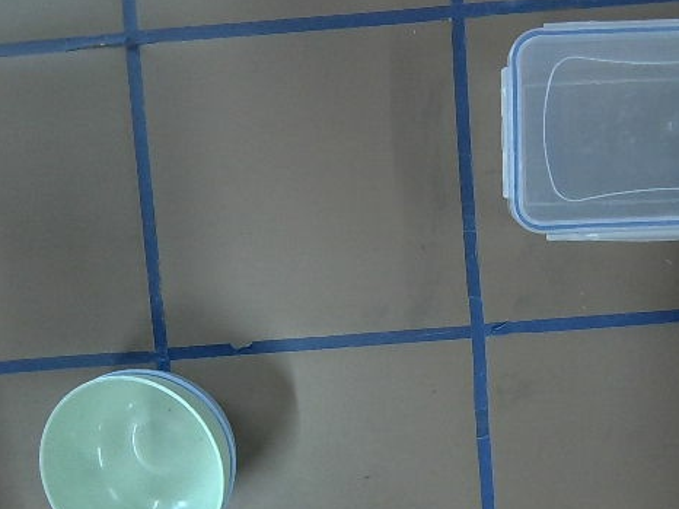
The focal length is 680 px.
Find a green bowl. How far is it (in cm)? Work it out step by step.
Location: (137, 461)
Edges: (40, 467), (232, 467)
Apparent span = 232 - 40 = 192 px
Physical span: about 13.3 cm
Distance from the camera = focal length * physical span / apparent span = 680 * 13.3 / 192 = 47.1 cm
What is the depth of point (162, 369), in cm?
52.7
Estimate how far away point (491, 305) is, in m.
0.518
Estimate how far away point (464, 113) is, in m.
0.503
